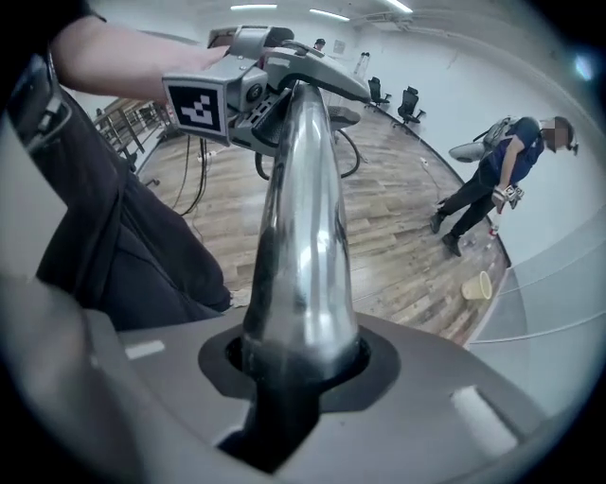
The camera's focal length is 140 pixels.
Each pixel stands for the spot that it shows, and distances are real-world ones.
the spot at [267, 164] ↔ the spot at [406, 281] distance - 1.683m
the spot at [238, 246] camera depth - 0.972m
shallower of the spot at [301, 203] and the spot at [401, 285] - the spot at [301, 203]
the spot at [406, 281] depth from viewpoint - 0.951m
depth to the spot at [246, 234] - 1.019m
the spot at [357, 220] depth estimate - 1.171m
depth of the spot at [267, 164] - 1.397m
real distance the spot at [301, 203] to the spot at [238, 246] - 1.009m
